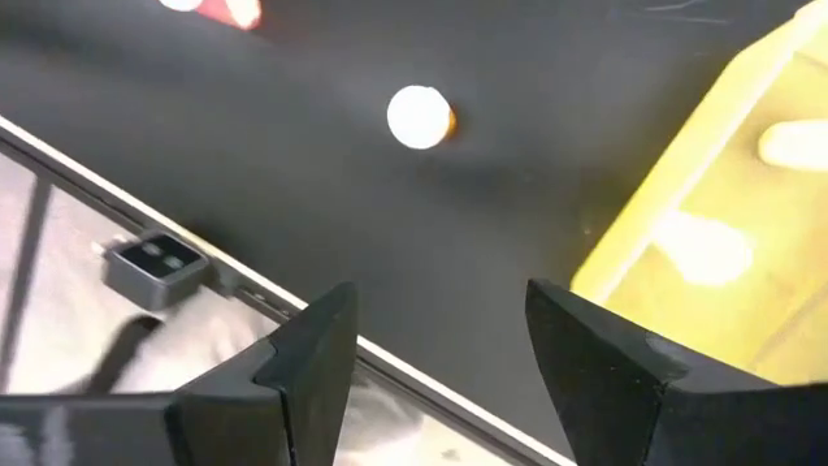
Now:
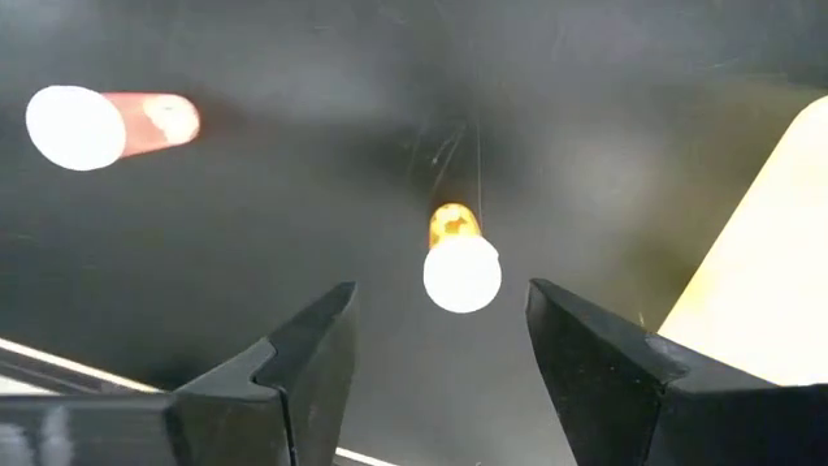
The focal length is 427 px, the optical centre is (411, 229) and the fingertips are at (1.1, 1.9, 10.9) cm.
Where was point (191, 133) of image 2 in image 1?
[252, 20]
